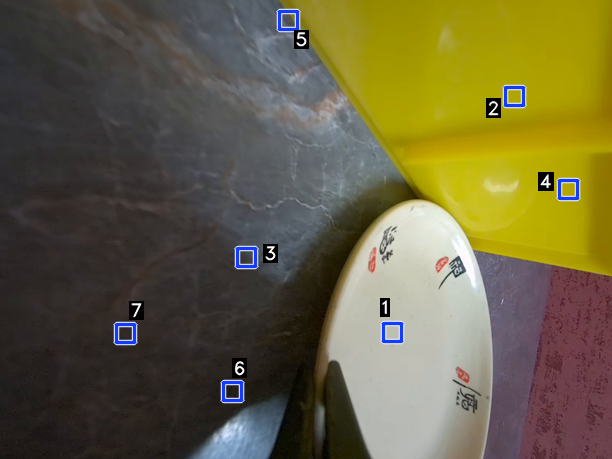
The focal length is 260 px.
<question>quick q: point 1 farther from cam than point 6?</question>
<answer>Yes</answer>
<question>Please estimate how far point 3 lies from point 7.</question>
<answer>Approximately 34 mm.</answer>
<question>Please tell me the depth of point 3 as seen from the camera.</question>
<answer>The camera is 83 mm from point 3.</answer>
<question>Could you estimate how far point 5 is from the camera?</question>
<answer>Close to 85 mm.</answer>
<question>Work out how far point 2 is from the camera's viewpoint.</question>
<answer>65 mm from the camera.</answer>
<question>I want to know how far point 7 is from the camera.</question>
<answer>Roughly 66 mm from the viewpoint.</answer>
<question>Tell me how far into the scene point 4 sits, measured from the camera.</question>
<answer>The depth is 83 mm.</answer>
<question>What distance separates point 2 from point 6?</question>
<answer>Straight line: 112 mm.</answer>
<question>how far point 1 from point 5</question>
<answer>Approximately 127 mm.</answer>
